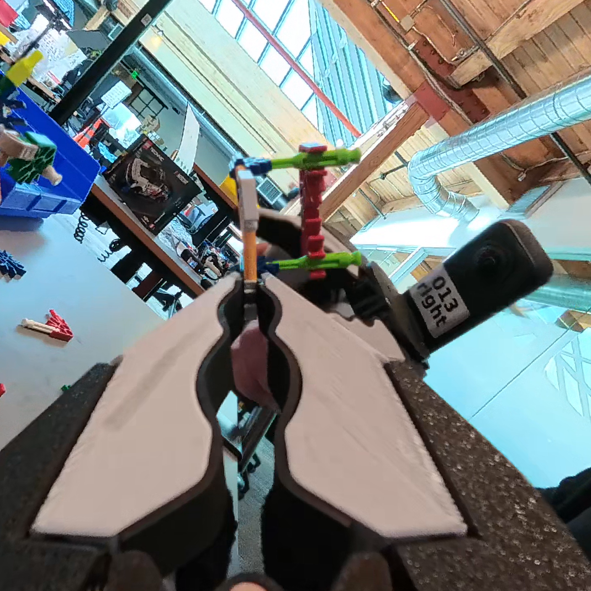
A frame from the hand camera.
Input: How far does pixel (569, 369) lie from the point of view of this shot?
Output: About 102.5 inches
Input: depth of pixel (315, 384)
Output: About 3.5 inches
Input: From the camera's point of view, is pixel (84, 351) or pixel (399, 532) farther away?
Output: Pixel (84, 351)
Input: Does pixel (351, 468) lie beyond 1.5 inches of the camera?
Output: Yes
Input: Give the 3D distance separating pixel (84, 351) and pixel (399, 532).
Output: About 14.3 inches
